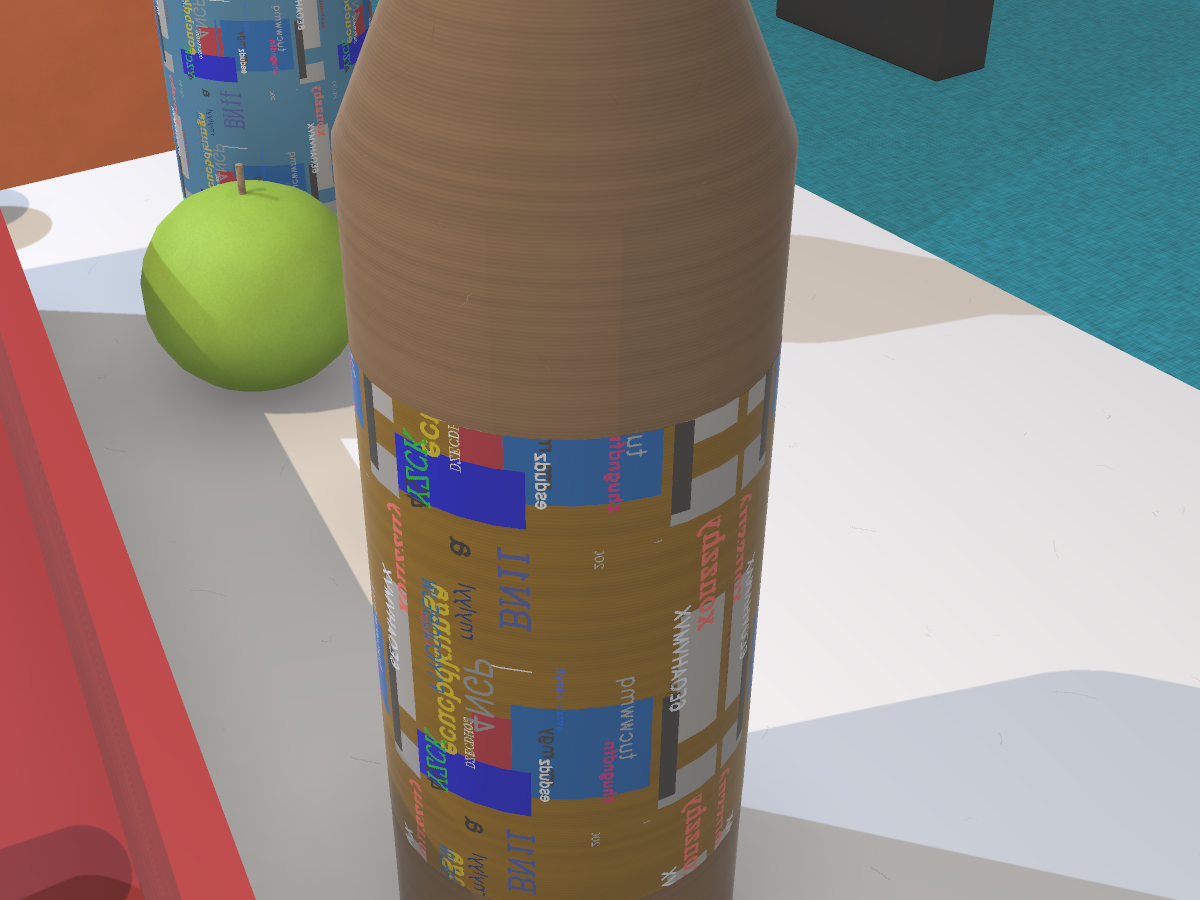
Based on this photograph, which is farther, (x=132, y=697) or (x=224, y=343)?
(x=224, y=343)

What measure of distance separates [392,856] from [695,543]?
0.15m

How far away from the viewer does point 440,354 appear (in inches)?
9.33

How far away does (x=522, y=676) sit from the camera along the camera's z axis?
0.27 meters

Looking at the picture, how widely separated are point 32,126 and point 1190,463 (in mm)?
768

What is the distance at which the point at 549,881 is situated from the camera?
296mm

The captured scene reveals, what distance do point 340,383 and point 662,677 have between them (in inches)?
11.60

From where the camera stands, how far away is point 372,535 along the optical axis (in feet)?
0.91

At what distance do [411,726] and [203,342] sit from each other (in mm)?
244

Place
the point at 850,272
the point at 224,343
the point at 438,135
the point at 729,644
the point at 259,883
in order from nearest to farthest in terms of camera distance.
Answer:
the point at 438,135 < the point at 729,644 < the point at 259,883 < the point at 224,343 < the point at 850,272

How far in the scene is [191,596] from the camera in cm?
44.3

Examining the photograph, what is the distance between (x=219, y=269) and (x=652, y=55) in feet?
0.99

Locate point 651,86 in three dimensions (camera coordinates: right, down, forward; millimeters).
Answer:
(7, -52, 219)

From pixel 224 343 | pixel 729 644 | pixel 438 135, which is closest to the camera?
pixel 438 135

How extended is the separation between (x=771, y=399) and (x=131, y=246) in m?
0.43

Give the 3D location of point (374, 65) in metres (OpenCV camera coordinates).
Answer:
(-0.034, -0.058, 0.232)

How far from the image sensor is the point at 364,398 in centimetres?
26.0

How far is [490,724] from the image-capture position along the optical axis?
276mm

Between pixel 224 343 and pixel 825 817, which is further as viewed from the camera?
pixel 224 343

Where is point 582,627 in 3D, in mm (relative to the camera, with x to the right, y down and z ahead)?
(-3, 30, 261)

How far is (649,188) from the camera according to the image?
0.22 metres

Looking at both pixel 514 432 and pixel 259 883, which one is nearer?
pixel 514 432

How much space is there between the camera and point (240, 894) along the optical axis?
0.20 m
